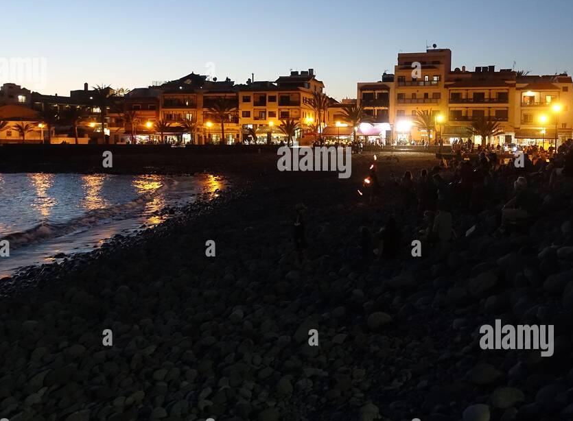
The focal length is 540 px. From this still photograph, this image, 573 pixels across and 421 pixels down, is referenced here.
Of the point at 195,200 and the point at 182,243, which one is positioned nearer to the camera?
the point at 182,243

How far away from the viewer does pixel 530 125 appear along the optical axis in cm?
7111

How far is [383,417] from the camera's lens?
5533 mm

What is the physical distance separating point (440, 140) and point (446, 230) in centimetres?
5433

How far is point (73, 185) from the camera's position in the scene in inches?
1992

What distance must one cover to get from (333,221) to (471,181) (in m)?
5.12

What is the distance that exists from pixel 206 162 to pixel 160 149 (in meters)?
12.8

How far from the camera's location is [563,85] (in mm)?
69964

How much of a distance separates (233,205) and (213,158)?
1738 inches

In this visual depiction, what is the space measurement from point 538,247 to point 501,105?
6956cm

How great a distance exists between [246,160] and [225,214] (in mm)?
40781

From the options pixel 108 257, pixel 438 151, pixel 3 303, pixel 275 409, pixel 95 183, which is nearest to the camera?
pixel 275 409

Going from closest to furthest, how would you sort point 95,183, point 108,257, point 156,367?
point 156,367 → point 108,257 → point 95,183

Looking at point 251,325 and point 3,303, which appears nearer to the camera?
point 251,325

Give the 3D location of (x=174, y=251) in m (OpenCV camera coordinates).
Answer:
(-3.35, 1.24, 16.41)

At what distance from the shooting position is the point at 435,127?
245ft

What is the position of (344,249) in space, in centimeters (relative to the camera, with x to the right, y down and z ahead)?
(150, 99, 1369)

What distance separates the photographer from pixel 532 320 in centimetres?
667

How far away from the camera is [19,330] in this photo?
9395 mm

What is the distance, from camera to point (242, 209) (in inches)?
1020

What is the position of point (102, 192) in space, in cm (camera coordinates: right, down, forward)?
(-1475, -150, 4396)

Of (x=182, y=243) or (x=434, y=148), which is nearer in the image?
(x=182, y=243)

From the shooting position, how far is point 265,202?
90.7 ft
